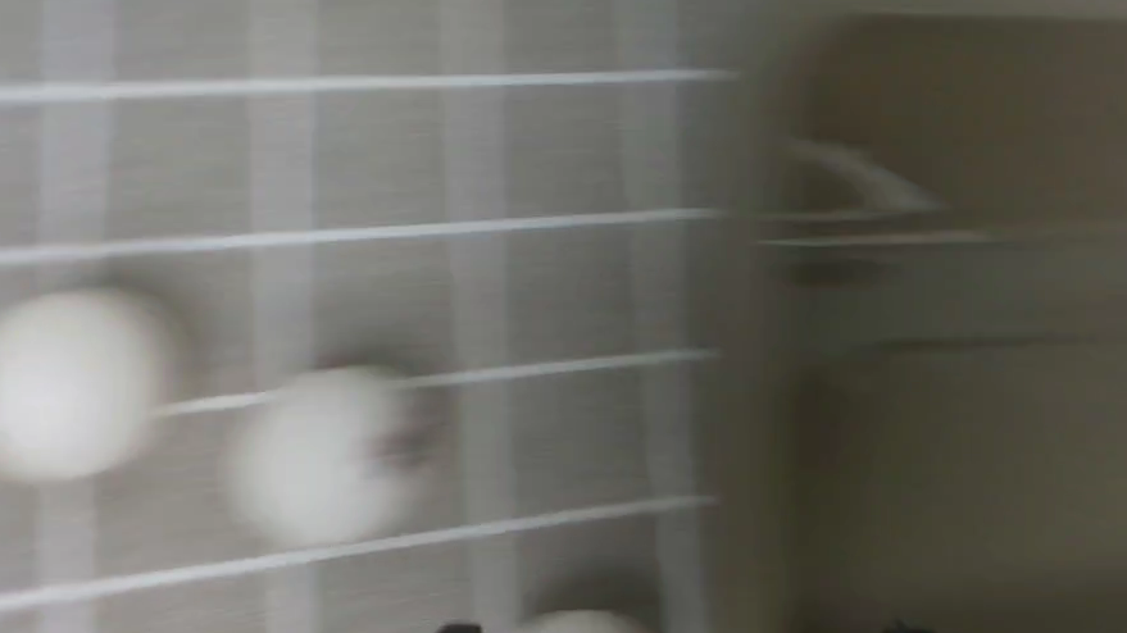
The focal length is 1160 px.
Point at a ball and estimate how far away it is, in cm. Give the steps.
Position in the image: (66, 365)
Edge pixels: (50, 295), (76, 476)
Size in the image = sqrt((76 - 50)**2 + (476 - 295)**2) = 183 px
Actual size ~ 4.3 cm
Depth = focal length * actual size / size in the image = 1160 * 4.3 / 183 = 27.3 cm
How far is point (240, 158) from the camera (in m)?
0.284
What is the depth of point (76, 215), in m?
0.272
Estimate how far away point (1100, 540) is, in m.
0.322
